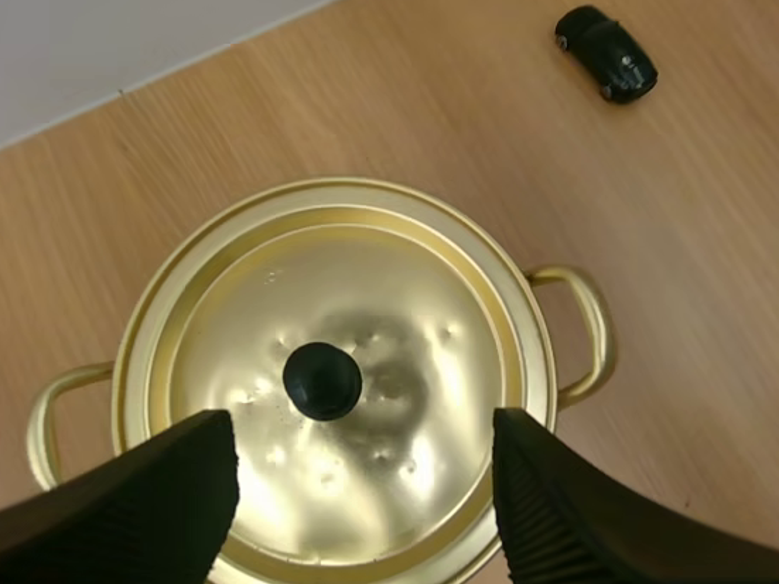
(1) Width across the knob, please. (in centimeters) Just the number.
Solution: 2.8
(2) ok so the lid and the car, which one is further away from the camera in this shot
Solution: car
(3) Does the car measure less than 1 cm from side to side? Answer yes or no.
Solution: no
